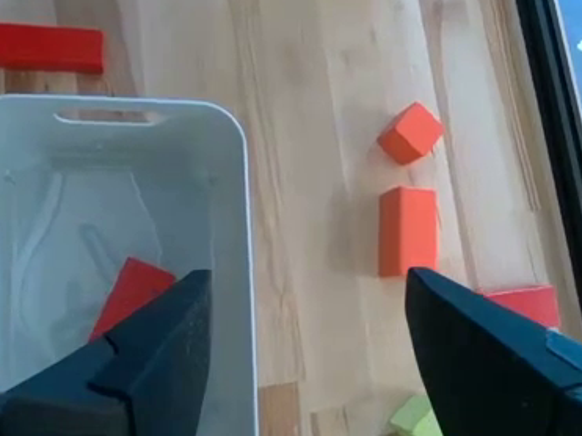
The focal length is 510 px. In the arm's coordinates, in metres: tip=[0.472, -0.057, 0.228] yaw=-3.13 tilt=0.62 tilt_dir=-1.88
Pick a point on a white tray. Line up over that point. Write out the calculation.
White tray: at (210, 217)
Going straight down, the gripper lands at: (205, 310)
Error right in the picture: about 0.002 m
Error up in the picture: about 0.061 m
Picture right, in the arm's axes = (cos(yaw), sin(yaw)) = (cos(-3.13), sin(-3.13)) = (-1.000, -0.012)
Picture up, in the arm's axes = (-sin(yaw), cos(yaw)) = (0.012, -1.000)
Move = error right * picture right + error up * picture up = 0.002 * (-1.000, -0.012) + 0.061 * (0.012, -1.000) = (-0.001, -0.061) m
Goal = tip + move = (0.472, -0.057) + (-0.001, -0.061) = (0.471, -0.118) m
Length of the move = sqrt((-0.001)^2 + (-0.061)^2) = 0.061 m
Lined up before the move (within 0.02 m)? 0.061 >= 0.02, so no
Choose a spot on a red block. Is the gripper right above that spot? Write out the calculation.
Red block: at (129, 295)
Going straight down, the gripper lands at: (205, 310)
Error right in the picture: about -0.048 m
Error up in the picture: about 0.008 m
Picture right, in the arm's axes = (cos(yaw), sin(yaw)) = (cos(-3.13), sin(-3.13)) = (-1.000, -0.012)
Picture up, in the arm's axes = (-sin(yaw), cos(yaw)) = (0.012, -1.000)
Move = error right * picture right + error up * picture up = -0.048 * (-1.000, -0.012) + 0.008 * (0.012, -1.000) = (0.048, -0.007) m
Goal = tip + move = (0.472, -0.057) + (0.048, -0.007) = (0.520, -0.064) m
Length of the move = sqrt(0.048^2 + (-0.007)^2) = 0.049 m
Lined up (within 0.02 m)? 0.049 >= 0.02, so no
